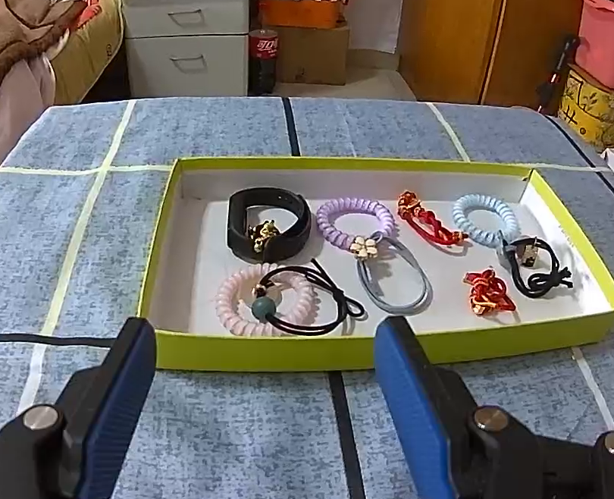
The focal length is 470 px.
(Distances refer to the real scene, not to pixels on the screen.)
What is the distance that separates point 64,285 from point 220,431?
13.1 centimetres

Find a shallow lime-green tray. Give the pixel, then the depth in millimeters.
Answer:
(270, 353), 212 millimeters

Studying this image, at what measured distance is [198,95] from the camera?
1393mm

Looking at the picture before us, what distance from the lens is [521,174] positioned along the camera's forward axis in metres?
0.34

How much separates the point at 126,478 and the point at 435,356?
0.526 feet

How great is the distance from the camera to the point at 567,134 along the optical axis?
1.484ft

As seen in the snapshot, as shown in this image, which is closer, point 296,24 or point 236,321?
point 236,321

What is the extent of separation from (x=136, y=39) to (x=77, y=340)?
4.147 ft

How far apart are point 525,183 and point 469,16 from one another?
96.4cm

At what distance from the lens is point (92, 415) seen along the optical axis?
0.07 meters

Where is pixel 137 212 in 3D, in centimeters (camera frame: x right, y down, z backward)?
(-11.7, -2.4, -30.6)

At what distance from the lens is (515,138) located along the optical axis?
0.43 m

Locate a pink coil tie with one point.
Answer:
(231, 316)

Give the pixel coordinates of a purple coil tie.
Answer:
(355, 217)

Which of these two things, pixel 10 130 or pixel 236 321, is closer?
pixel 236 321

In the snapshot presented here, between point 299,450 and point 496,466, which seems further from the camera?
point 299,450

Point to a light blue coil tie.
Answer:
[484, 215]

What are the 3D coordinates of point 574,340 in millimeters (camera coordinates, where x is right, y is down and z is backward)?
(160, 57, -242)

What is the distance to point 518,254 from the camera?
0.30 meters

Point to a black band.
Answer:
(268, 217)

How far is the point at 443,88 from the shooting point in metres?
1.34

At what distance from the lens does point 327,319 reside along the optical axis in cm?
25.5
